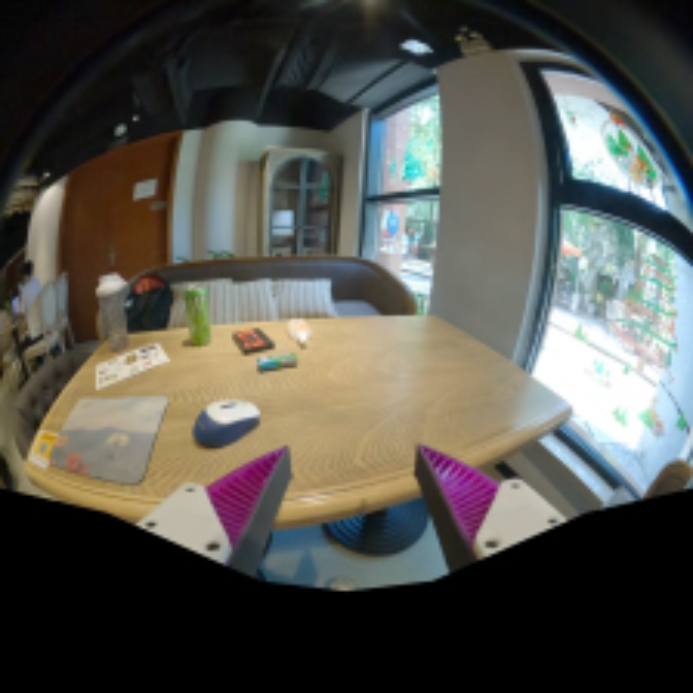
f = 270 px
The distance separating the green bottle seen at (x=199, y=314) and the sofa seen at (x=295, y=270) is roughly 115cm.
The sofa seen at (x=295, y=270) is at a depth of 167cm.
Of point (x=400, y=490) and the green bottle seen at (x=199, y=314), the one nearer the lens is point (x=400, y=490).
